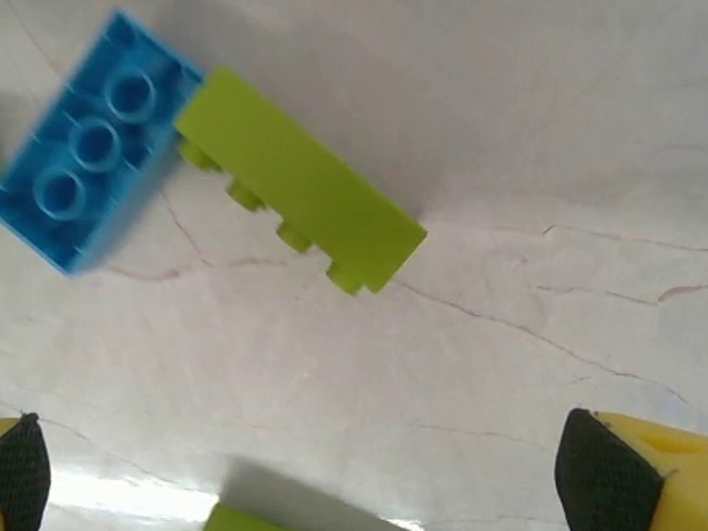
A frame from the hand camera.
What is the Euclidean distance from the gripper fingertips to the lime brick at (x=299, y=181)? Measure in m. 0.071 m
